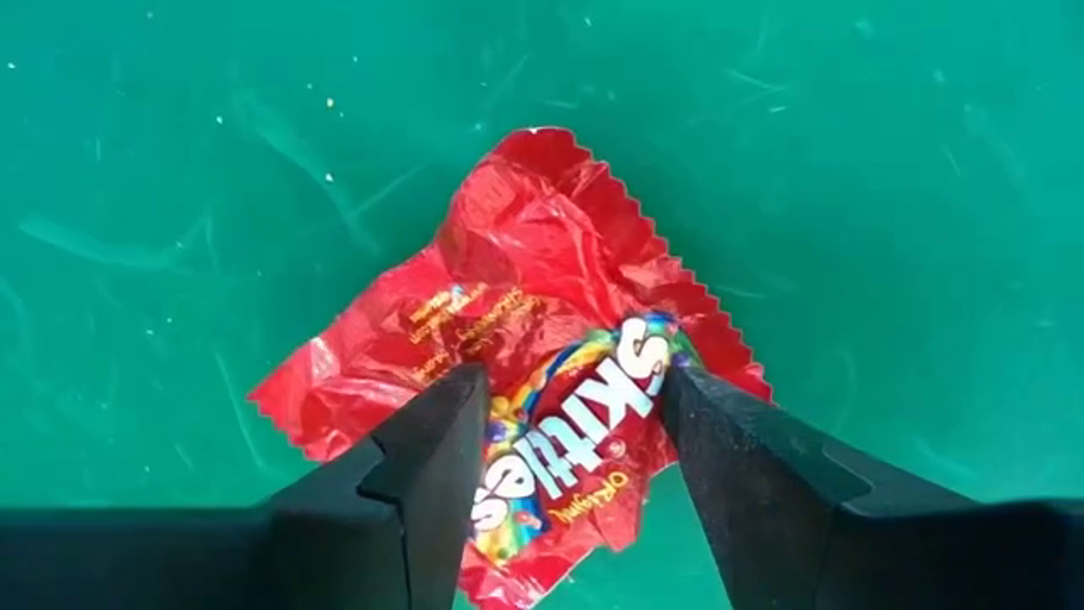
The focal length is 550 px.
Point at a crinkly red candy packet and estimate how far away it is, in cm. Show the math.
Location: (547, 293)
Edge pixels: (406, 261), (644, 497)
Span in the image = sqrt((644 - 406)^2 + (497 - 261)^2) = 335 px
Actual span ≈ 6.4 cm
Distance from the camera = focal length * actual span / span in the image = 550 * 6.4 / 335 = 10.5 cm
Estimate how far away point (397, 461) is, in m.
0.068
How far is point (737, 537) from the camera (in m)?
0.080
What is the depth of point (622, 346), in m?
0.102
